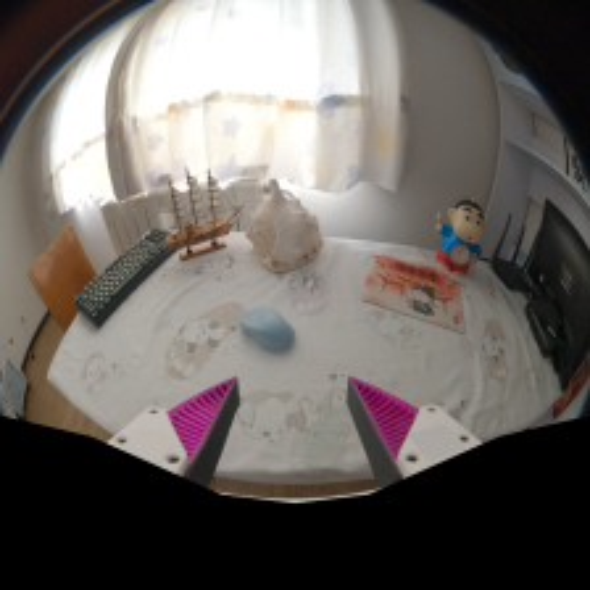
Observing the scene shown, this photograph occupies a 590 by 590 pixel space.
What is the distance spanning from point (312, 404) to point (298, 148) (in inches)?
26.44

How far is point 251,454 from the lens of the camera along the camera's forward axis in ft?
0.807

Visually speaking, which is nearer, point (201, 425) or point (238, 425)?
point (201, 425)

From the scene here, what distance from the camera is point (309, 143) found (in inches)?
23.20

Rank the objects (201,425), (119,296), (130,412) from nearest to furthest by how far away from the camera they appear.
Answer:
(201,425) → (130,412) → (119,296)

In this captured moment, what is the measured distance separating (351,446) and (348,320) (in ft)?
0.770

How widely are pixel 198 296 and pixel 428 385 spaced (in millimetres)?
473

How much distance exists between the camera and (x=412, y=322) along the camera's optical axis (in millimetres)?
424

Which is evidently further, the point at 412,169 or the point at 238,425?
the point at 412,169

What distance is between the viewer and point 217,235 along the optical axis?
1.819ft

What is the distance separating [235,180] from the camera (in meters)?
0.713

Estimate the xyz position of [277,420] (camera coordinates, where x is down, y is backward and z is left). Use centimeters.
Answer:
(17.6, -28.7, 2.4)

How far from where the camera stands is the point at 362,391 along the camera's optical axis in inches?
5.09

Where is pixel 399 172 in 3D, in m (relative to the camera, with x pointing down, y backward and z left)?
(-0.391, -0.612, -0.334)

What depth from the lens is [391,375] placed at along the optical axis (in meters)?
0.342

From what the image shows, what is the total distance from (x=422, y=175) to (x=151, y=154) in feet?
3.387

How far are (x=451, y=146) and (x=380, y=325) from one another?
732 millimetres

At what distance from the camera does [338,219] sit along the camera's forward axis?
838 mm

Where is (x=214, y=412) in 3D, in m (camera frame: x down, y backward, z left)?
(0.062, -0.105, 0.042)

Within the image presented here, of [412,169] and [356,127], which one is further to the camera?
[412,169]

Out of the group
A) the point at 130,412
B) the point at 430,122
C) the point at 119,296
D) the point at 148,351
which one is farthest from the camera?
the point at 430,122

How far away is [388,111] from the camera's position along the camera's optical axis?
49.3cm

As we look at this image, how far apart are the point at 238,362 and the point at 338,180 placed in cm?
56.1
